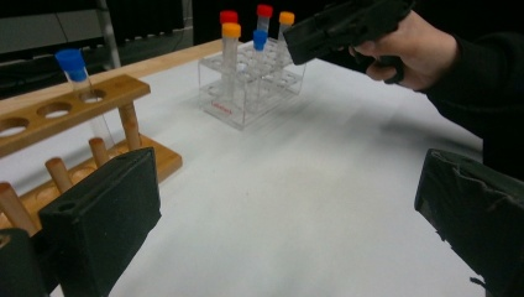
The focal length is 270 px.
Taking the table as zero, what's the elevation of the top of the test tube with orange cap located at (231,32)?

4.8 in

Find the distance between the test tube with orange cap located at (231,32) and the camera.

12.0 in

